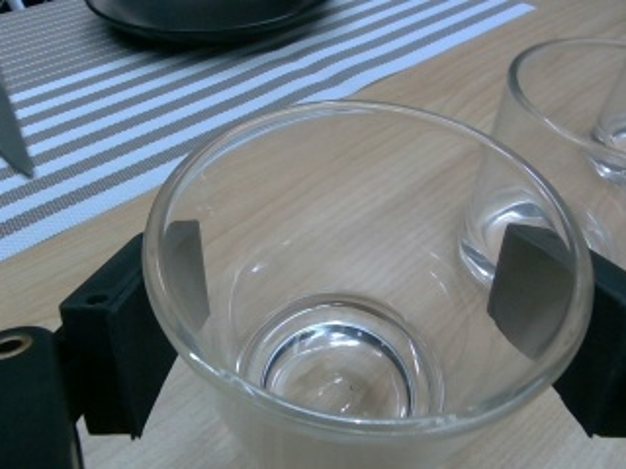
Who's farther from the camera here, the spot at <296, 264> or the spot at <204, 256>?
spot at <296, 264>
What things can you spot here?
Clear glasses, a striped mat, a black dish, gripper jaws, a pointed grey object and a wood-grain surface.
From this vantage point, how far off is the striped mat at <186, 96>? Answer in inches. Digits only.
11.2
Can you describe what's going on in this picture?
A gripper with dark jaws is positioned around a clear, empty-looking glass above a light wood-grain surface. More clear glassware stands off to the right. Behind it, a black dish rests on a striped mat, and a pointed grey object pokes in from the left edge.
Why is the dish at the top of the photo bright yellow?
It isn't yellow; the dish at the top is black.
